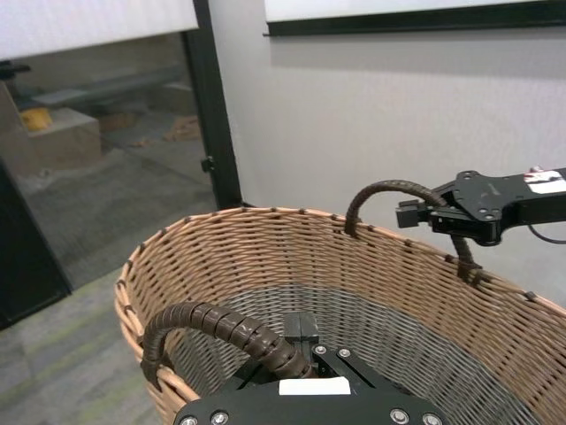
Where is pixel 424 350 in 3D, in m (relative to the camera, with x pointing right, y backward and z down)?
(0.177, -0.419, 0.163)

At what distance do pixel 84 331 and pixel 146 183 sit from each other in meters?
0.753

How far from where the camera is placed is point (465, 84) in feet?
3.246

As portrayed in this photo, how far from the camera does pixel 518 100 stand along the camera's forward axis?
36.01 inches

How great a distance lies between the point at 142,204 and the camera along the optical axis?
5.997ft

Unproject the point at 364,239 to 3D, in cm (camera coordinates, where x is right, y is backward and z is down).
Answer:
(10.4, -42.2, 2.8)

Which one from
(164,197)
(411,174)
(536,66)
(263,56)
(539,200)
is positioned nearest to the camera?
(539,200)

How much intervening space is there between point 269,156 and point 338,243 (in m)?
1.422

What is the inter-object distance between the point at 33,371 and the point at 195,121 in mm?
1324

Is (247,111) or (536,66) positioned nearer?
(536,66)

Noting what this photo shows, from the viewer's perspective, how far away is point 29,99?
1.341m

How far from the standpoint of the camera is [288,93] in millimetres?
1514

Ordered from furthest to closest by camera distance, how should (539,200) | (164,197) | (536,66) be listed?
1. (164,197)
2. (536,66)
3. (539,200)

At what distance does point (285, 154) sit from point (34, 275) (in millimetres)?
1278

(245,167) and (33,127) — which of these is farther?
(245,167)

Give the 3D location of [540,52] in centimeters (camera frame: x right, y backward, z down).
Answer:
(64.2, -84.4, -40.0)

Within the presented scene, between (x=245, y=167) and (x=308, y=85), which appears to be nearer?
(x=308, y=85)

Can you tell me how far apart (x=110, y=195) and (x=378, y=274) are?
1.589 m

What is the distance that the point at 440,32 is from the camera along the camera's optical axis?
3.223 feet

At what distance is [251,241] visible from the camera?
0.451 meters

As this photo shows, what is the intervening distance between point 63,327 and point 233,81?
1394 mm

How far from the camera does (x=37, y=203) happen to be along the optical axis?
1484 mm

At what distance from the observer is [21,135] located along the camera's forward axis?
53.57 inches
